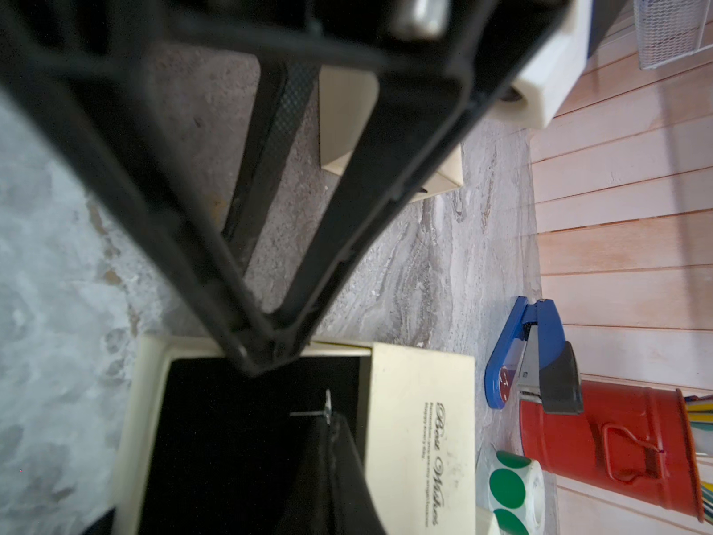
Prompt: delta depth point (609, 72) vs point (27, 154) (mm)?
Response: My estimate is 436 mm.

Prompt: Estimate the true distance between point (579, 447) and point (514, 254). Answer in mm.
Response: 188 mm

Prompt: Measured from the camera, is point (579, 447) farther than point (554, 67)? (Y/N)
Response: Y

